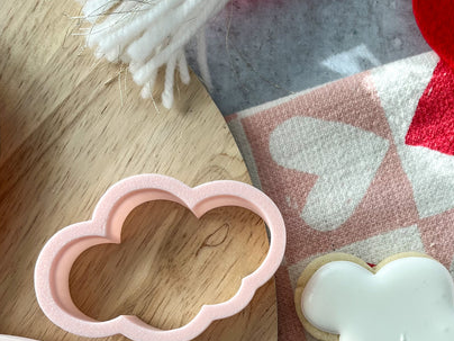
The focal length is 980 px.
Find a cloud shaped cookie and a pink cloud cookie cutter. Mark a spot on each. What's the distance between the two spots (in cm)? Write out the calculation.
Cloud shaped cookie: at (399, 328), depth ~ 36.9 cm
Pink cloud cookie cutter: at (111, 233), depth ~ 35.4 cm
Gap across the image ~ 11.1 cm
Depth gap = 36.9 - 35.4 = 1.5 cm
Total distance = sqrt(gap across the image**2 + depth gap**2) = sqrt(11.1**2 + 1.5**2) = 11.2 cm
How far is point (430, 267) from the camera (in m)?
0.37
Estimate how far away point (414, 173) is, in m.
0.38
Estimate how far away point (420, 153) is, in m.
0.38
